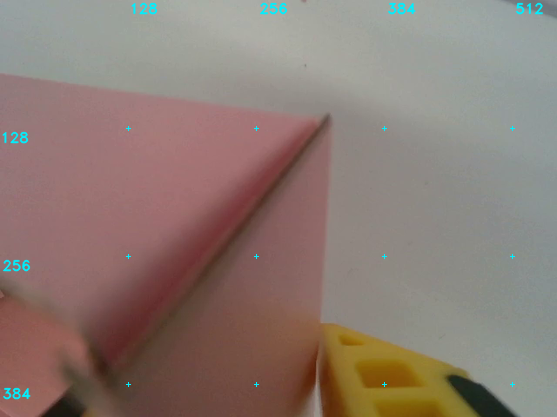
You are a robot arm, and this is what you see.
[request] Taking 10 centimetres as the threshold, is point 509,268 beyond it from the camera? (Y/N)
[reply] Y.
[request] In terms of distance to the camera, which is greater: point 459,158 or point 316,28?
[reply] point 316,28
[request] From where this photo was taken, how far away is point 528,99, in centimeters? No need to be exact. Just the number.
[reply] 31
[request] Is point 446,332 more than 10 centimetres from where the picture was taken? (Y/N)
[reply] Y.
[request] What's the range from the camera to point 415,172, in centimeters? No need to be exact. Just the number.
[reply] 29
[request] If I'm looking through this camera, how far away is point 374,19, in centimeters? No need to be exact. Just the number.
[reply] 35
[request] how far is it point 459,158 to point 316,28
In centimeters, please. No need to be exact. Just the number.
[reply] 19
